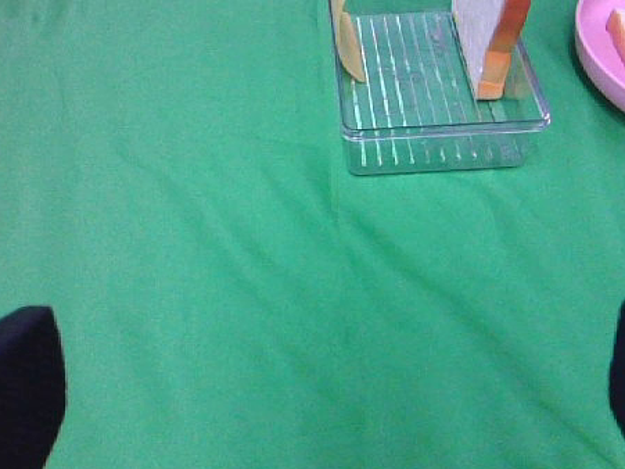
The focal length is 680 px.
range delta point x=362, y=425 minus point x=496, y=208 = -8 cm
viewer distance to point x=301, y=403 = 37 cm
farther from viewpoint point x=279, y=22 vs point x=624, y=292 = point x=279, y=22
